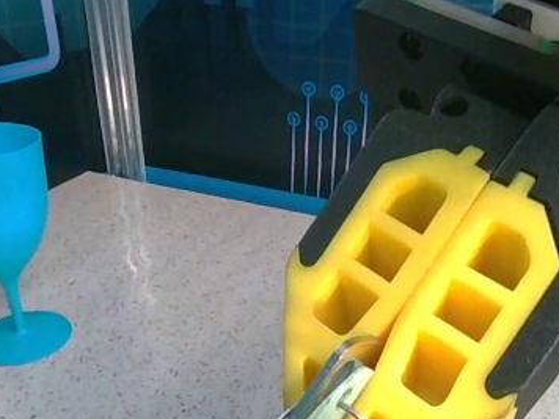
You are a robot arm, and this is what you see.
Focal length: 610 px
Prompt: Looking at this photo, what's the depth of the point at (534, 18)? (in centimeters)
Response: 13.1 cm

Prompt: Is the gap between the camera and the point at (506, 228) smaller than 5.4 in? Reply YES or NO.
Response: YES

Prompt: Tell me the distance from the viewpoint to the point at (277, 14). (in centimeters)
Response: 73.0 cm

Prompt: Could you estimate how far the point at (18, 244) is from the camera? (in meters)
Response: 0.444 m

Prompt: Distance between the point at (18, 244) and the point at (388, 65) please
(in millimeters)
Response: 372 mm

